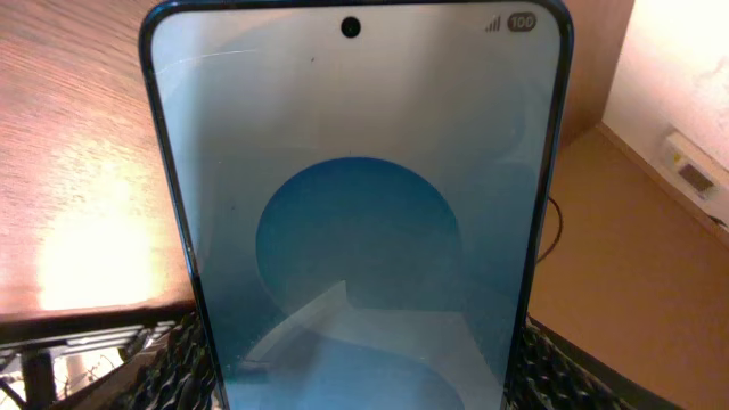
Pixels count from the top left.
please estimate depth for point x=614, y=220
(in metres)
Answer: Its depth is about 0.842 m.
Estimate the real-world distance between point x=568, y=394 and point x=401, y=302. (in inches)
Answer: roughly 1.4 in
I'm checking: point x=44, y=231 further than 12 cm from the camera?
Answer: Yes.
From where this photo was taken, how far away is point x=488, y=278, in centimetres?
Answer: It's roughly 8.1 cm from the lens.
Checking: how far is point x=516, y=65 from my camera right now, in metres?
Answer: It's about 0.064 m away.
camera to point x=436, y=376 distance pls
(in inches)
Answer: Point x=436, y=376 sits about 3.6 in away.
